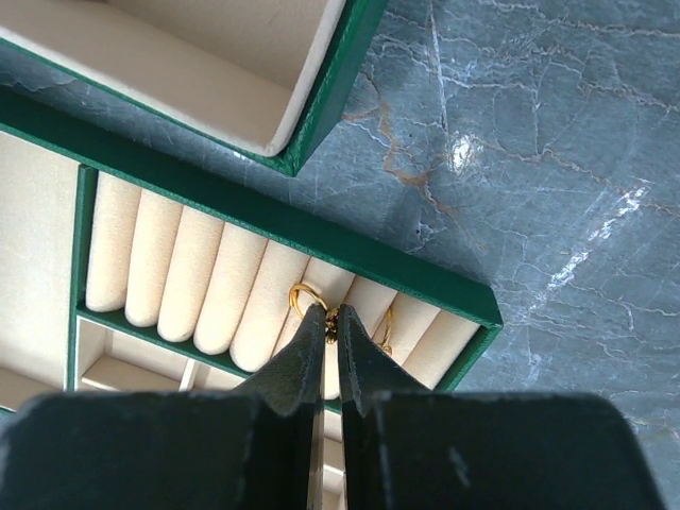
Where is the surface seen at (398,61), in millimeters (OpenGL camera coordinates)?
(19, 59, -126)

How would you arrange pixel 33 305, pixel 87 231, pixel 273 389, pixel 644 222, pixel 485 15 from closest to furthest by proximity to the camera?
pixel 273 389
pixel 485 15
pixel 644 222
pixel 87 231
pixel 33 305

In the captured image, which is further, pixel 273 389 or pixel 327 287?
pixel 327 287

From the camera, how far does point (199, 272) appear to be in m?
0.157

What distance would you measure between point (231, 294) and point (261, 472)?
0.407ft

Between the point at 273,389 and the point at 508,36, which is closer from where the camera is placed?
the point at 273,389

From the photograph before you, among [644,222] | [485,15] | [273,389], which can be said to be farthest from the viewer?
[644,222]

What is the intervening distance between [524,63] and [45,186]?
0.176 m

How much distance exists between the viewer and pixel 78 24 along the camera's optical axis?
0.313 ft

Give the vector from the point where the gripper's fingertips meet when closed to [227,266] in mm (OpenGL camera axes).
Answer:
(-39, 17, -4)

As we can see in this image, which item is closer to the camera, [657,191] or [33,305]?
[657,191]

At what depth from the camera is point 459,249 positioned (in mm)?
153

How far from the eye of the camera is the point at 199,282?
0.160 m

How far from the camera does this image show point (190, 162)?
0.497ft

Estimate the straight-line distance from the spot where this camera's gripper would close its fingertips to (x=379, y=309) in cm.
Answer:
1.7

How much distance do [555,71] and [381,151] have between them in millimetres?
56

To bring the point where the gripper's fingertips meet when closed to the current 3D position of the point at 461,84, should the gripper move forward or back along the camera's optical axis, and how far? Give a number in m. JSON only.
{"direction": "back", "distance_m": 0.022}

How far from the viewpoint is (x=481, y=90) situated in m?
0.127

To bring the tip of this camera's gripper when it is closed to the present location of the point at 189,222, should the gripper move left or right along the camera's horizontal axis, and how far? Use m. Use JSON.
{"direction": "left", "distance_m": 0.051}

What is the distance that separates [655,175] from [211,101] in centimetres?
13.5

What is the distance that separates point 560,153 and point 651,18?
0.040 metres

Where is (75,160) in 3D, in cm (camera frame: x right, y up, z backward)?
(-9.6, 3.5, -15.1)

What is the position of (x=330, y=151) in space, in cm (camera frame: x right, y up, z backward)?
(-0.2, 3.6, -14.2)

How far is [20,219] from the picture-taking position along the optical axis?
17.0 cm

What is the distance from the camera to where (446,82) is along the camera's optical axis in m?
0.127

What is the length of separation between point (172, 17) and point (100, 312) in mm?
124

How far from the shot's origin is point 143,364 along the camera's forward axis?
206 mm
